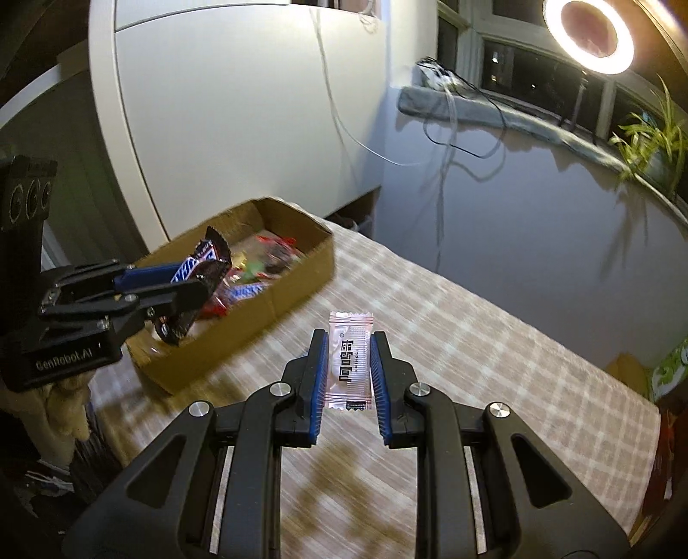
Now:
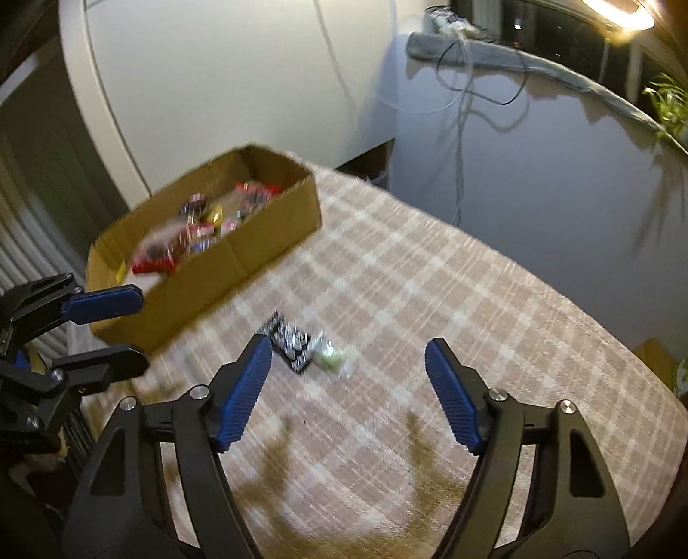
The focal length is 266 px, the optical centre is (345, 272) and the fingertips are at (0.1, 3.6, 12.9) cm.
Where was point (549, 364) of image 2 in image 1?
[521, 378]
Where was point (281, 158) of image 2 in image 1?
[299, 215]
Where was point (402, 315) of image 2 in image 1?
[405, 347]
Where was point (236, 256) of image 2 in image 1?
[272, 303]
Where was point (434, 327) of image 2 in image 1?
[431, 355]
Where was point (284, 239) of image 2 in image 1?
[306, 289]
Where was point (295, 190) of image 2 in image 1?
[321, 250]
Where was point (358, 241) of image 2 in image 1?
[366, 289]
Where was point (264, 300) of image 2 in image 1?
[293, 338]
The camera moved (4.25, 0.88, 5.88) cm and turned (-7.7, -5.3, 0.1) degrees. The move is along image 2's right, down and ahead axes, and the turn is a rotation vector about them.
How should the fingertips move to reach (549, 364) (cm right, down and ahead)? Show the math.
Same point in image 1: (521, 378)
Lens distortion: too large to triangulate
Estimated depth ≈ 15.9 cm
Right of the camera ≈ 16.7 cm
Down from the camera ≈ 7.6 cm
Offset = (right, down, depth) − fingertips = (16.7, 7.6, 15.9) − (0.1, 3.6, 12.9) = (16.6, 4.0, 3.0) cm
Between the fingers? no
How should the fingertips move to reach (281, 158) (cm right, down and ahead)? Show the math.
Same point in image 1: (299, 215)
Lens distortion: too large to triangulate
Estimated depth ≈ 27.4 cm
Right of the camera ≈ -7.2 cm
Down from the camera ≈ -12.7 cm
Offset = (right, down, depth) − fingertips = (-7.2, -12.7, 27.4) − (0.1, 3.6, 12.9) = (-7.3, -16.3, 14.5) cm
Between the fingers? no
